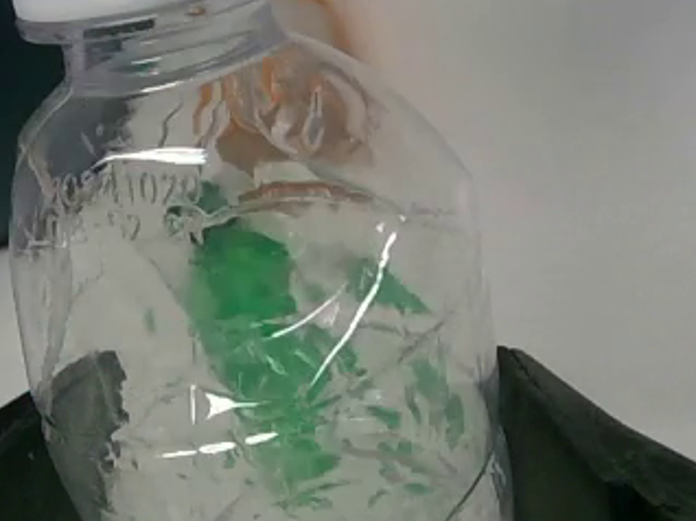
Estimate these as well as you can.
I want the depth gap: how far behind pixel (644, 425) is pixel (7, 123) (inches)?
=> 5.4
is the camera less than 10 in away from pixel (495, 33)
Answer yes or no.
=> No.
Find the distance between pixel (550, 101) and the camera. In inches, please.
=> 13.8
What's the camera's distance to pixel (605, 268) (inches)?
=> 13.3
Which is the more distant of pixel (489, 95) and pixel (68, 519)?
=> pixel (489, 95)
